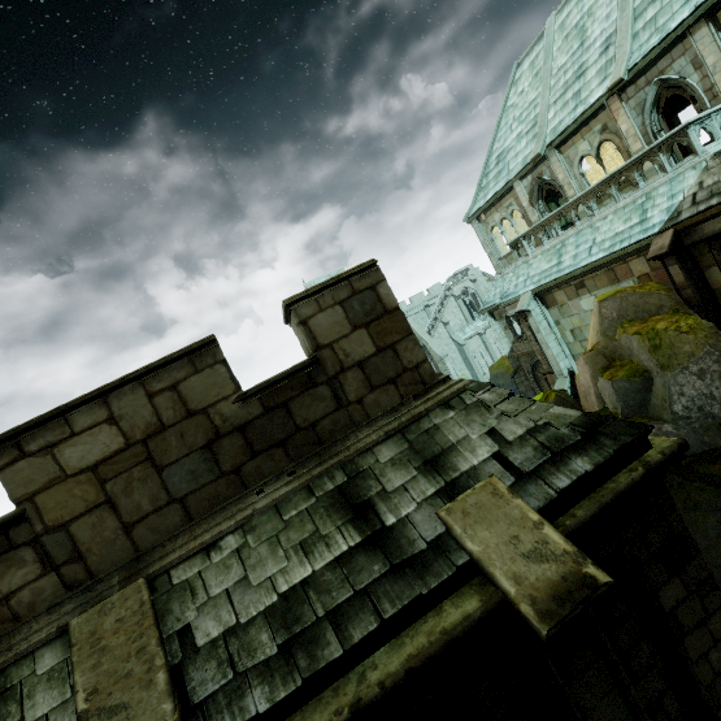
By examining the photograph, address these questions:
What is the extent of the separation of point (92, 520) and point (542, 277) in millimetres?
19593

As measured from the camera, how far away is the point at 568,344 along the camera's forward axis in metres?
20.1

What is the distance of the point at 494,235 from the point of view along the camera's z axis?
2603 cm

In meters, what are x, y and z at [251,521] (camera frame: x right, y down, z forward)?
(-1.25, 1.83, 4.61)

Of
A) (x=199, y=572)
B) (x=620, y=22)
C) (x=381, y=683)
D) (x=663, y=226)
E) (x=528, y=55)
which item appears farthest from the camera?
(x=528, y=55)

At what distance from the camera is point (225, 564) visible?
171 inches

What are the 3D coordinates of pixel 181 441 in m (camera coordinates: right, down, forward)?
(-2.11, 0.95, 4.78)

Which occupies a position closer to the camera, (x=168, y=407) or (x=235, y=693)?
(x=235, y=693)

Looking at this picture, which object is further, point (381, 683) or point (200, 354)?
point (200, 354)

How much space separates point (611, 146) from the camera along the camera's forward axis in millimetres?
30077

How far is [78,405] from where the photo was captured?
4564 millimetres

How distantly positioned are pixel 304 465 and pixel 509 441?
2.51 m

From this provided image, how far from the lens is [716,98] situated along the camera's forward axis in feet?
46.5

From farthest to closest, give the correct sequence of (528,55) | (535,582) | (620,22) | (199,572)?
(528,55)
(620,22)
(199,572)
(535,582)

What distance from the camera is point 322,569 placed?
13.9ft

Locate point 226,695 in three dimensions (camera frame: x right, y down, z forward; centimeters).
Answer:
(-120, 300, 357)

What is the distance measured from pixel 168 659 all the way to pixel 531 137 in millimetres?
24972

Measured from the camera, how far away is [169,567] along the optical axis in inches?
172

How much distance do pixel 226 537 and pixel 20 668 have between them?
87.0 inches

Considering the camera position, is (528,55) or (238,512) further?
(528,55)

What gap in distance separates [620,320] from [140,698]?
51.5 feet

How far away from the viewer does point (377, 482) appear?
15.8 feet

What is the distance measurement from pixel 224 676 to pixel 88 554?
2016mm
